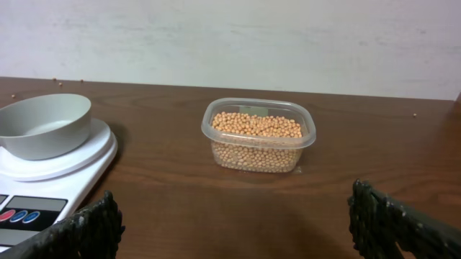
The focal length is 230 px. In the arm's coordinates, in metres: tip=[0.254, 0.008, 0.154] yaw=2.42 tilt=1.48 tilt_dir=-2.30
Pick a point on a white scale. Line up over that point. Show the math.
White scale: at (50, 179)
Going straight down, the gripper lands: below the picture
Offset right in the picture ≈ -0.218 m
Offset up in the picture ≈ 0.153 m
Picture right, in the arm's axes = (cos(yaw), sin(yaw)) = (cos(2.42), sin(2.42)) = (-0.751, 0.661)
Picture up, in the arm's axes = (-sin(yaw), cos(yaw)) = (-0.661, -0.751)
Move = offset right * picture right + offset up * picture up = -0.218 * (-0.751, 0.661) + 0.153 * (-0.661, -0.751) = (0.063, -0.259) m
Target = tip + move = (0.254, 0.008) + (0.063, -0.259) = (0.317, -0.251) m
Distance to move = sqrt(0.063^2 + (-0.259)^2) = 0.267 m
Lined up to begin with (within 0.02 m)? 0.267 >= 0.02, so no
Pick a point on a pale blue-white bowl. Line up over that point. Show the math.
Pale blue-white bowl: at (44, 124)
Going straight down, the gripper lands: below the picture
Offset right in the picture ≈ -0.278 m
Offset up in the picture ≈ 0.244 m
Picture right, in the arm's axes = (cos(yaw), sin(yaw)) = (cos(2.42), sin(2.42)) = (-0.751, 0.661)
Picture up, in the arm's axes = (-sin(yaw), cos(yaw)) = (-0.661, -0.751)
Move = offset right * picture right + offset up * picture up = -0.278 * (-0.751, 0.661) + 0.244 * (-0.661, -0.751) = (0.047, -0.367) m
Target = tip + move = (0.254, 0.008) + (0.047, -0.367) = (0.301, -0.359) m
Distance to move = sqrt(0.047^2 + (-0.367)^2) = 0.370 m
Lined up to begin with (within 0.02 m)? 0.370 >= 0.02, so no
